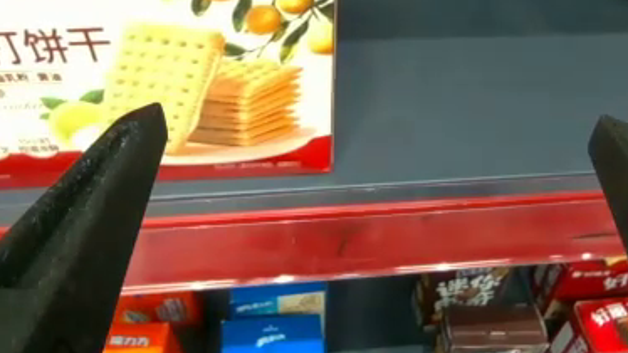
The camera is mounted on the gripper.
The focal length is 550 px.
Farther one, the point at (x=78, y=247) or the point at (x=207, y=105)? point at (x=207, y=105)
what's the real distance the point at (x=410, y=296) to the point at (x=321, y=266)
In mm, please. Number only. 419
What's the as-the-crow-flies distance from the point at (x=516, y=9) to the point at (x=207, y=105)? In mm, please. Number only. 250
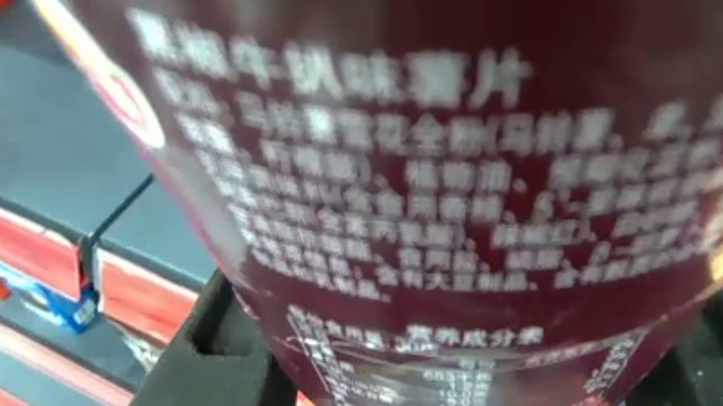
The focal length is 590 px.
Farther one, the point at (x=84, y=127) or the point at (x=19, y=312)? point at (x=19, y=312)
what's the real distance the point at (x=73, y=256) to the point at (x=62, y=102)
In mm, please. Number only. 162
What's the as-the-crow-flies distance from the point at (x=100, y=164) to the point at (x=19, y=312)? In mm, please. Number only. 529
